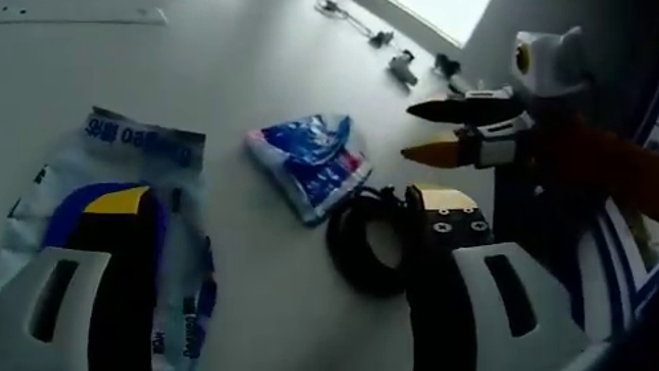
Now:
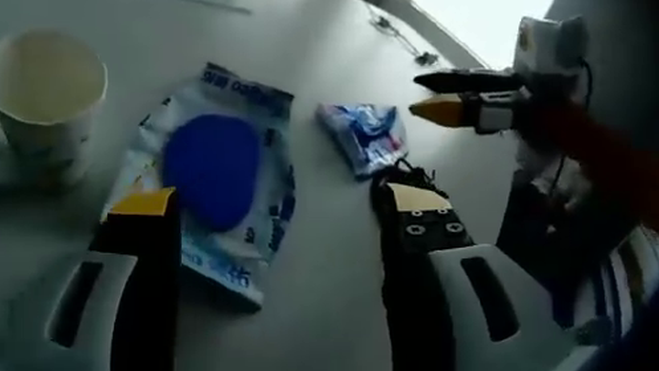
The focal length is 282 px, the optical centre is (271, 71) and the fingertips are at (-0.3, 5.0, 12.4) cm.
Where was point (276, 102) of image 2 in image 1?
[181, 149]
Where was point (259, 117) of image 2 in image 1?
[161, 173]
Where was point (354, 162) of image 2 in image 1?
[299, 207]
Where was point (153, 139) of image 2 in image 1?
[27, 231]
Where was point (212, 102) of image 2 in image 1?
[100, 164]
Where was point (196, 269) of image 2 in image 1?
out of view
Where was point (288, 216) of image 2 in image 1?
[208, 309]
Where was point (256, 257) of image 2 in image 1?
out of view
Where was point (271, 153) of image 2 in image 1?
[180, 221]
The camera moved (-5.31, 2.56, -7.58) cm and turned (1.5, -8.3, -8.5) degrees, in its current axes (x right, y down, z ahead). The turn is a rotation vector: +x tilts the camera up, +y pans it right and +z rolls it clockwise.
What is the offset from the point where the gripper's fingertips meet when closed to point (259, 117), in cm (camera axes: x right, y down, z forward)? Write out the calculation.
Same point in image 1: (161, 173)
Lens distortion: too large to triangulate
Depth by eye ≈ 27.4 cm
Right of the camera = (x − centre x) × depth / focal length = (259 − 271) × 27.4 / 282 = -1.2 cm
Down from the camera = (y − centre y) × depth / focal length = (117 − 71) × 27.4 / 282 = 4.5 cm
From the fingertips = (right, down, depth) − fingertips = (-1.2, 4.5, 27.4) − (-0.3, 5.0, 12.4) = (-0.9, -0.5, 15.0) cm
If I closed now, would that point be between the fingertips? no
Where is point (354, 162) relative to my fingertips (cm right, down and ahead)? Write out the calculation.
Same point in image 1: (299, 207)
Lens distortion: small
Corrected for the turn = (299, 207) rotated by (-1.5, 8.3, 8.5) degrees = (320, 225)
Shift in y = 225 − 162 = 63 px
Pixels from centre = 225 − 71 = 154 px
Depth = (focal length × move down − pixels from centre × move ahead) / shift = (282 × 2.56 − 154 × (-7.58)) / 63 = (721.92 − (-1167.32)) / 63 = 1889.24 / 63 = 30.0 cm
Right of the camera ≈ 9.5 cm
Down from the camera ≈ 10.3 cm
From the fingertips = (right, down, depth) − fingertips = (9.5, 10.3, 30.0) − (-0.3, 5.0, 12.4) = (9.8, 5.3, 17.6) cm
If I closed now, would that point be between the fingertips? no
